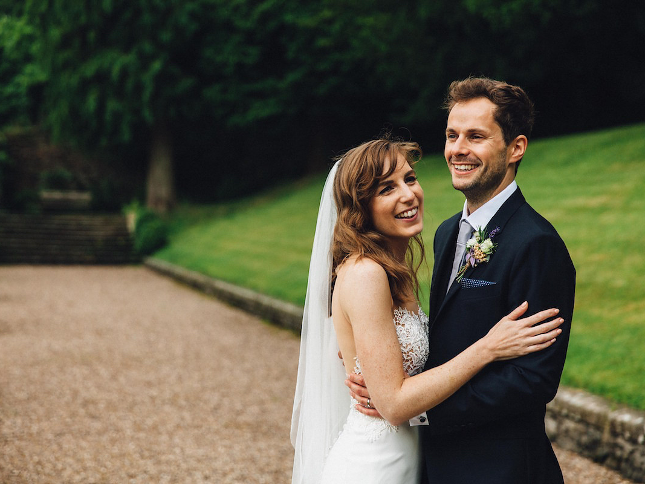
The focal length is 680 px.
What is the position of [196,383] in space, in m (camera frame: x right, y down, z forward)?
(-1.29, 1.44, 6.90)

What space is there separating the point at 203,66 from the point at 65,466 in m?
21.4

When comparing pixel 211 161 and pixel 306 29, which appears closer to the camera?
pixel 306 29

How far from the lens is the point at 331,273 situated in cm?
256

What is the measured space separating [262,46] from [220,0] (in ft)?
7.18

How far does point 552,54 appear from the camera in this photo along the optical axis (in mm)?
16778

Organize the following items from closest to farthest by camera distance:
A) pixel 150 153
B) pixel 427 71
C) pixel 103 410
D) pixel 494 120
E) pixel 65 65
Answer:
pixel 494 120, pixel 103 410, pixel 427 71, pixel 65 65, pixel 150 153

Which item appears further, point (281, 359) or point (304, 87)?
point (304, 87)

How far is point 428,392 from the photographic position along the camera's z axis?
203 centimetres

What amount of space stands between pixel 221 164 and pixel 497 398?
28441 millimetres

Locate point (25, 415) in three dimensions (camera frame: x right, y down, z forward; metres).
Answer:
(-2.52, 1.47, 5.74)

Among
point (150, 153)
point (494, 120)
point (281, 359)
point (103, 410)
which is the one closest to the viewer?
point (494, 120)

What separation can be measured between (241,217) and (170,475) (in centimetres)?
1732

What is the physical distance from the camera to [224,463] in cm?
474

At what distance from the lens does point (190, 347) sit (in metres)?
8.63

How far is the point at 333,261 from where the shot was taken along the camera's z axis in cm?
255

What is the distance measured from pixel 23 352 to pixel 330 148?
19.8 meters

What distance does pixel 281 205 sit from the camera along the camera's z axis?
20.7 m

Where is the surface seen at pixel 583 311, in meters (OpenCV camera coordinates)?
(2.46, 0.66, 6.38)

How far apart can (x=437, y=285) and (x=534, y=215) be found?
1.41 ft

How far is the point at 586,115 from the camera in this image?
2003 centimetres

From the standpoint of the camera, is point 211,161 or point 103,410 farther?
point 211,161

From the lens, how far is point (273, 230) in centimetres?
1711
